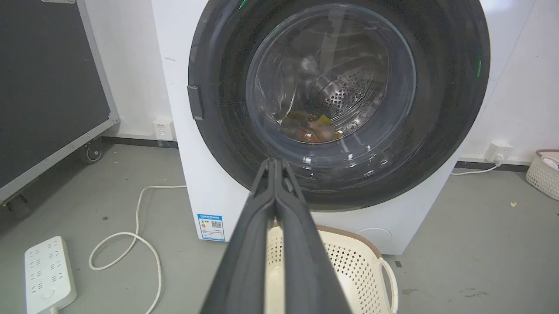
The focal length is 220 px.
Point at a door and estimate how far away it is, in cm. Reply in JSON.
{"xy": [218, 144], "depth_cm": 42.7}
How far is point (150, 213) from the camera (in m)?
0.764
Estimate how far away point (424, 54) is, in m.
0.331
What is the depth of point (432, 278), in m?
0.598
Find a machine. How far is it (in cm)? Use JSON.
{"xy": [256, 142], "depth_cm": 44.8}
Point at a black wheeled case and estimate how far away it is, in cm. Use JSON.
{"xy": [47, 87], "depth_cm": 70.9}
